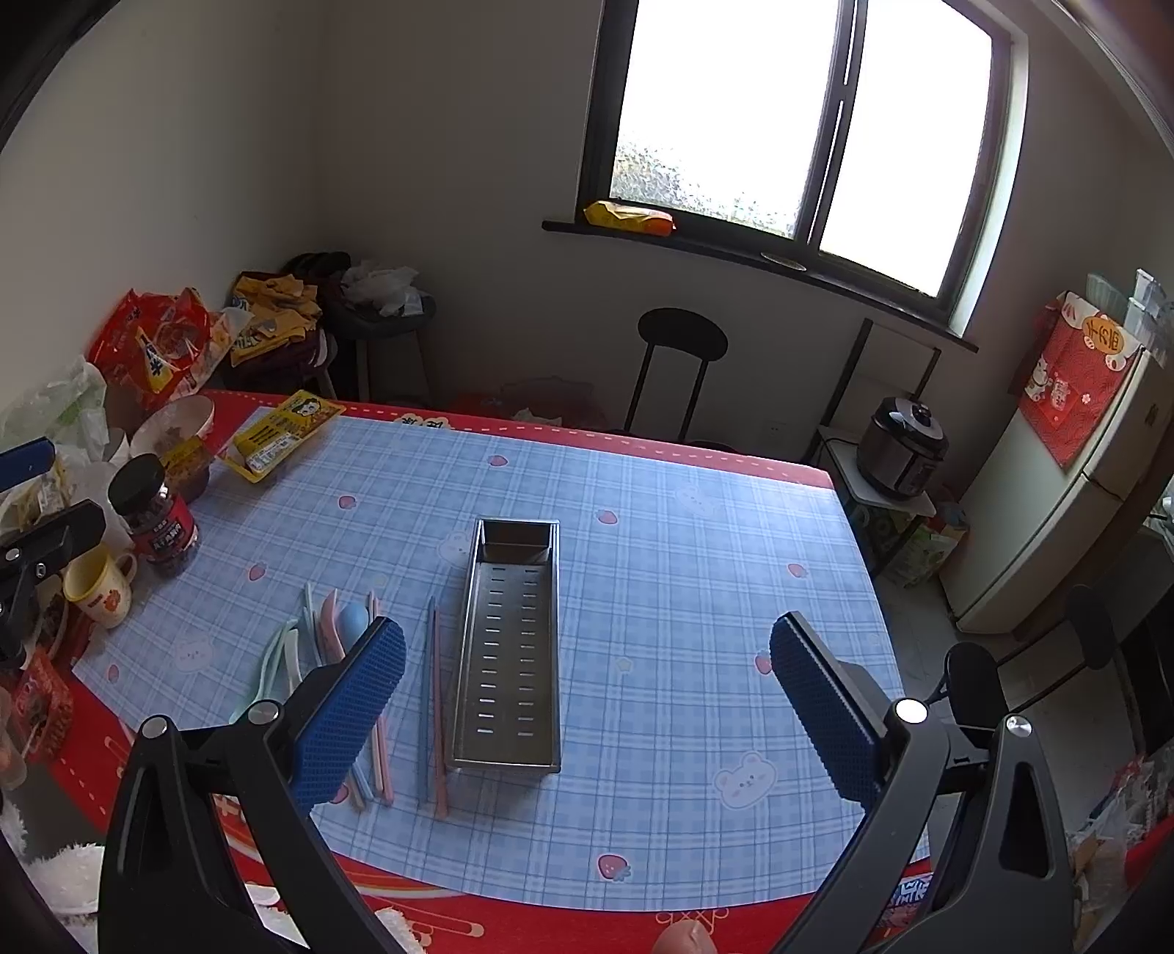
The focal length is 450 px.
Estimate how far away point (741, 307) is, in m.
1.23
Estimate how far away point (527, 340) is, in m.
1.35
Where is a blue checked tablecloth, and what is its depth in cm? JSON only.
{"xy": [661, 588], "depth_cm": 51.4}
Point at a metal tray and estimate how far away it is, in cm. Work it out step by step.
Pixel: (511, 646)
Edge pixels: (461, 644), (558, 647)
Apparent span = sqrt((558 - 461)**2 + (647 - 644)**2) = 97 px
Physical span ~ 9.7 cm
Distance from the camera = focal length * physical span / apparent span = 450 * 9.7 / 97 = 45.0 cm
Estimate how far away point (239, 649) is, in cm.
36.8
